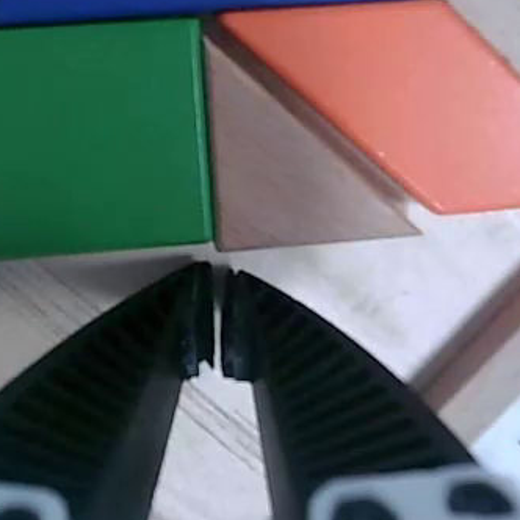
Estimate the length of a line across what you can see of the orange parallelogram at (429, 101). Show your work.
Physical size ~ 2.6 cm
Edges: (376, 161), (484, 41)
Size in pixels = sqrt((484 - 376)**2 + (161 - 41)**2) = 161 px
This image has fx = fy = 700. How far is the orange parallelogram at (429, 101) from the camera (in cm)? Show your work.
Depth = focal length * physical size / size in pixels = 700 * 2.6 / 161 = 11.3 cm
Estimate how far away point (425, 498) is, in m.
0.072
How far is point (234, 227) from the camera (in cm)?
11.4
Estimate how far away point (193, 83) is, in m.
0.109
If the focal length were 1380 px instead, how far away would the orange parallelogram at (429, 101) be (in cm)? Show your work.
Depth = focal length * physical size / size in pixels = 1380 * 2.6 / 161 = 22.3 cm
